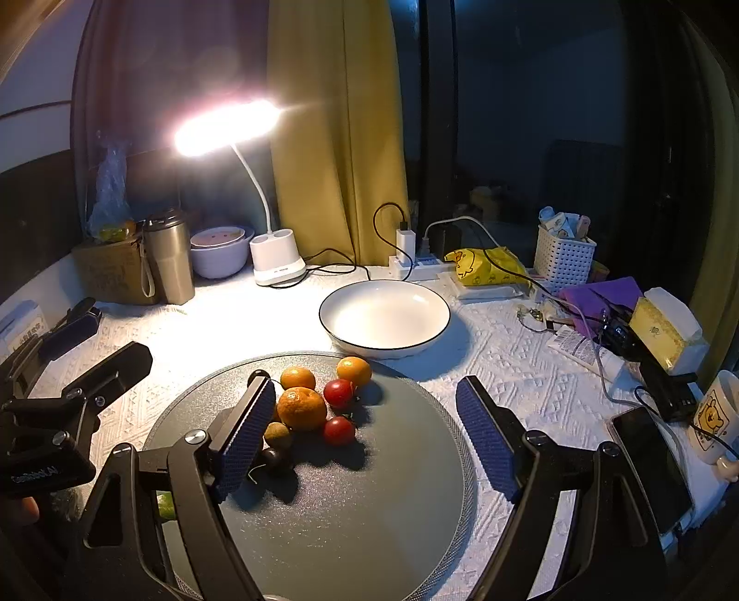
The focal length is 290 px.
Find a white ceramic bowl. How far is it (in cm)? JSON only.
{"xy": [378, 318], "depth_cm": 41.2}
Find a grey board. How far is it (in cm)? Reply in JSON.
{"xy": [373, 518], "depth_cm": 17.1}
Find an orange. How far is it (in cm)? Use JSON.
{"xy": [301, 407], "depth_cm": 22.8}
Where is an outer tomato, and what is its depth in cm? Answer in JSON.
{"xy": [337, 431], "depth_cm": 22.2}
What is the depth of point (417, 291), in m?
0.440
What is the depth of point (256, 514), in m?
0.167
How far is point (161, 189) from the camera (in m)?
0.474
